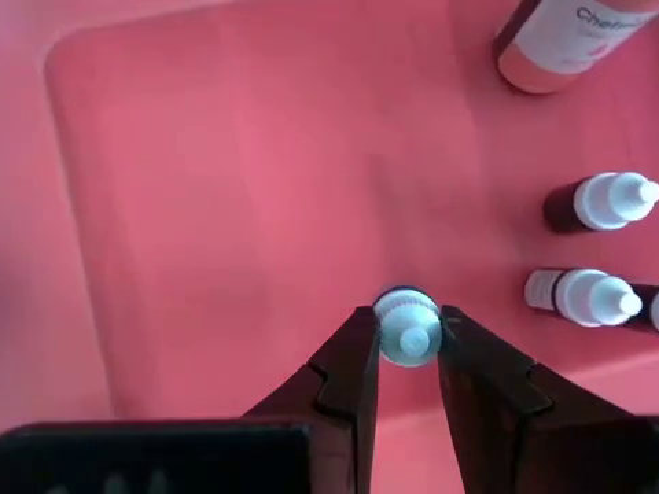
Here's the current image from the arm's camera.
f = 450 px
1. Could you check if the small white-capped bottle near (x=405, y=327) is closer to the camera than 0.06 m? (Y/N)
N
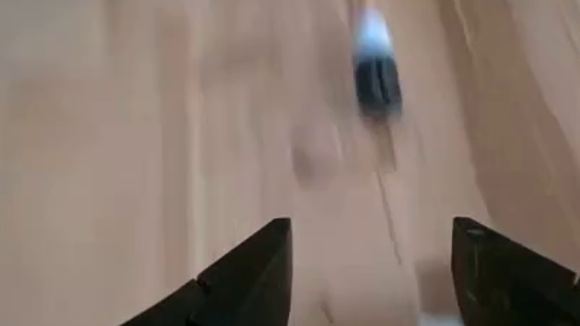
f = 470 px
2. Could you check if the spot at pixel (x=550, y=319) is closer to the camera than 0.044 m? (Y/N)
N
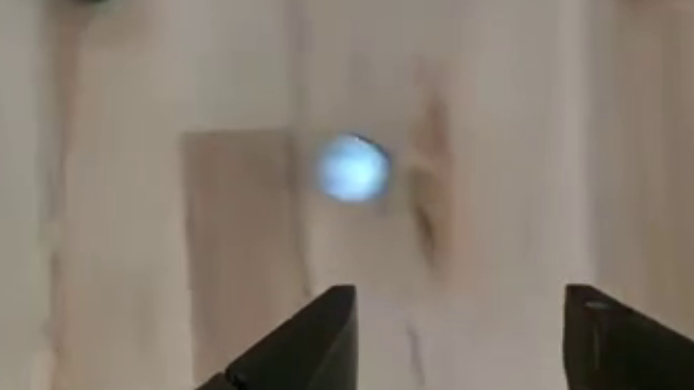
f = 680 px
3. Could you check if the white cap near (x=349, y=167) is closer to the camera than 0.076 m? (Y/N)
N
